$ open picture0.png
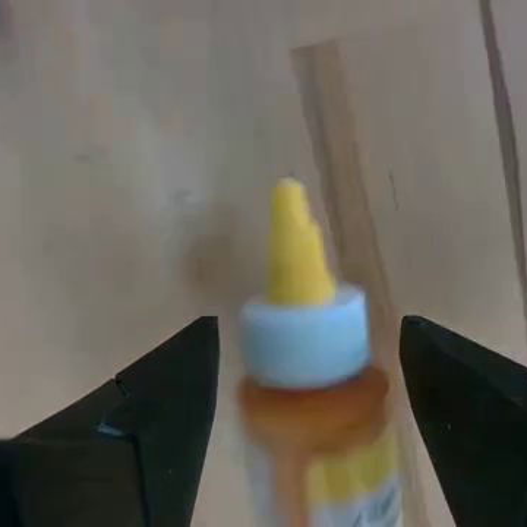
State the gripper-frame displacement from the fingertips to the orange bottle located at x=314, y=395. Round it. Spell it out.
left: zero centimetres, down: one centimetre, back: one centimetre
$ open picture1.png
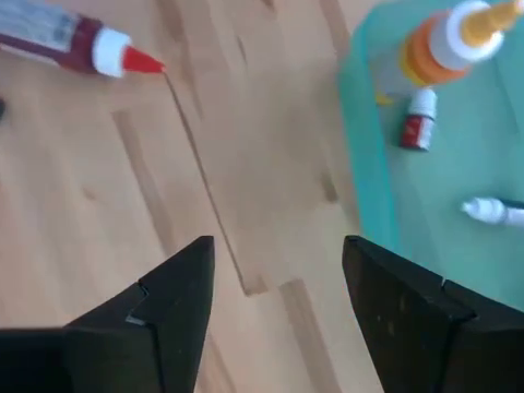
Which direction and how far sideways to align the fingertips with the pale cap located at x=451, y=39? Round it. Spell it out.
right: eight centimetres
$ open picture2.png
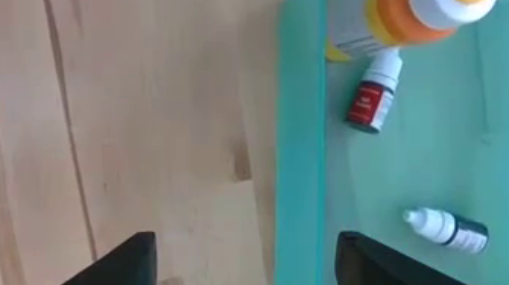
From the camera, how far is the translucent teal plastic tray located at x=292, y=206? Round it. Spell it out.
twenty-six centimetres
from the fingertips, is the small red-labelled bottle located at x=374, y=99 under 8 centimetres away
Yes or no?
no
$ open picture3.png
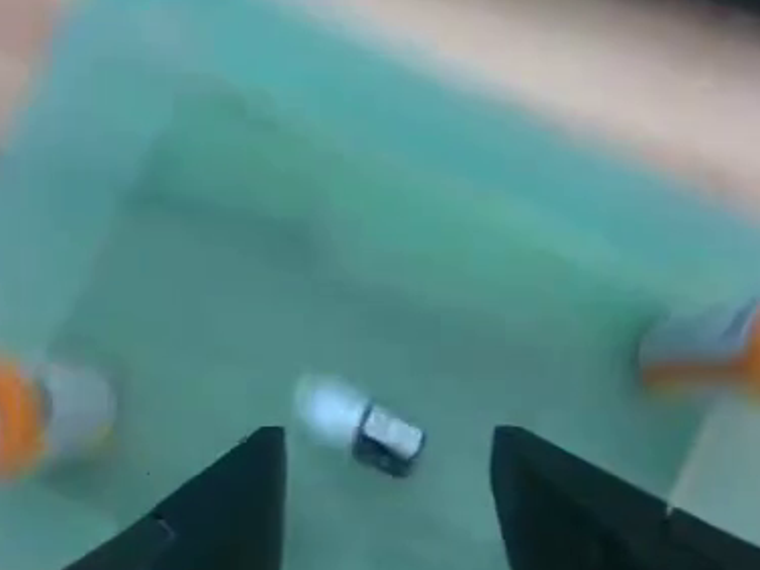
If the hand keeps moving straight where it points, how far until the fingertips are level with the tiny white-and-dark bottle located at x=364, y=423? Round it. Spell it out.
thirteen centimetres
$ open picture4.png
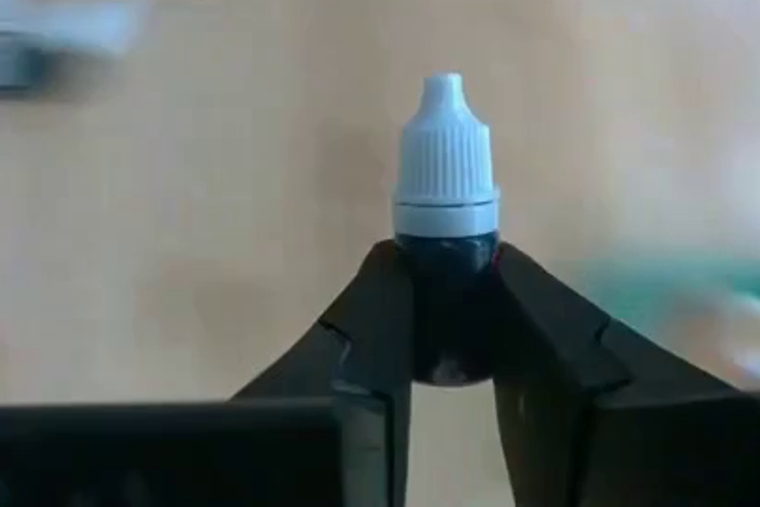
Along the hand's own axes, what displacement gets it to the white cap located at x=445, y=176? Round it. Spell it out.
left: zero centimetres, up: two centimetres, back: one centimetre
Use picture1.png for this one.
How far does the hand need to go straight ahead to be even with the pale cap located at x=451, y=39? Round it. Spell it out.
eight centimetres
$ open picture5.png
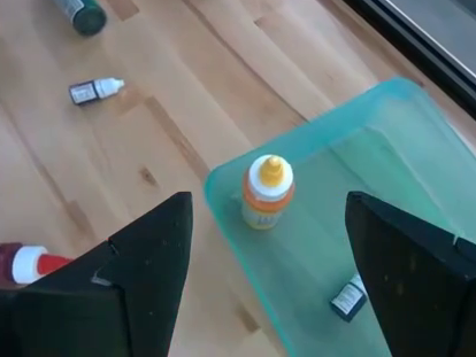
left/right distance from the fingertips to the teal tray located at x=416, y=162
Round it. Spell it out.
right: fifteen centimetres
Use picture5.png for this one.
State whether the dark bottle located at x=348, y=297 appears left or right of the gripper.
right
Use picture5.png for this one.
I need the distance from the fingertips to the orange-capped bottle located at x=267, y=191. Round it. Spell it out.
twelve centimetres
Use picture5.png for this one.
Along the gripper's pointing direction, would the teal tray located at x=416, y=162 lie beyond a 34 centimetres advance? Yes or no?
no
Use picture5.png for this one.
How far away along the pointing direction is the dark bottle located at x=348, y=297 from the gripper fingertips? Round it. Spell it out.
thirteen centimetres
